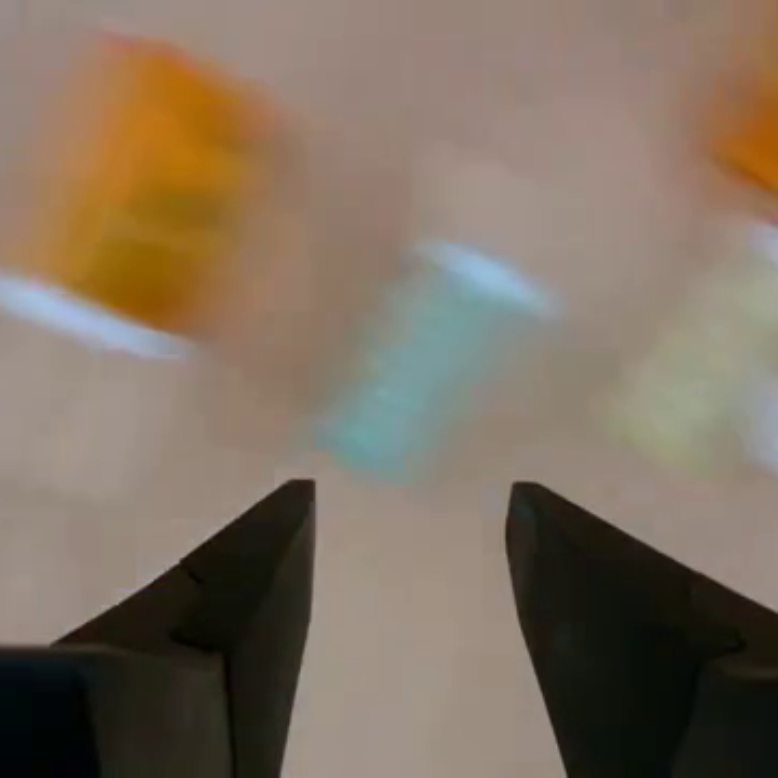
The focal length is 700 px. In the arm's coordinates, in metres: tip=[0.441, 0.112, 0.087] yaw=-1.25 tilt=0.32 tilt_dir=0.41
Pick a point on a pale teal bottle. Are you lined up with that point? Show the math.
Pale teal bottle: at (413, 361)
Going straight down, the gripper lands at: (397, 454)
Offset right in the picture ≈ 0.004 m
Offset up in the picture ≈ 0.026 m
Picture right, in the arm's axes = (cos(yaw), sin(yaw)) = (cos(-1.25), sin(-1.25)) = (0.315, -0.949)
Picture up, in the arm's axes = (-sin(yaw), cos(yaw)) = (0.949, 0.315)
Move = offset right × picture right + offset up × picture up = 0.004 × (0.315, -0.949) + 0.026 × (0.949, 0.315) = (0.026, 0.004) m
Target = tip + move = (0.441, 0.112) + (0.026, 0.004) = (0.467, 0.116) m
Length of the move = √(0.026² + 0.004²) = 0.026 m
Lined up (within 0.02 m)? 0.026 ≥ 0.02, so no
